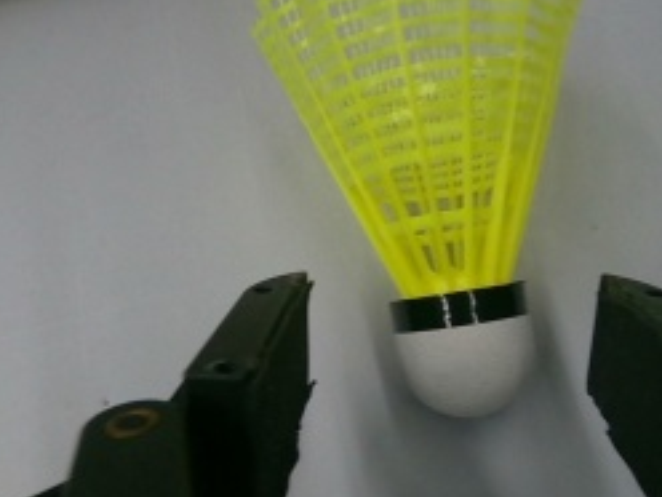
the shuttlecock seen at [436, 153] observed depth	9 cm
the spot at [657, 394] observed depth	7 cm
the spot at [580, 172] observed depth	13 cm
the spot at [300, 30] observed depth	9 cm
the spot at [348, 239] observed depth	14 cm
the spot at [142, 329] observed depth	14 cm
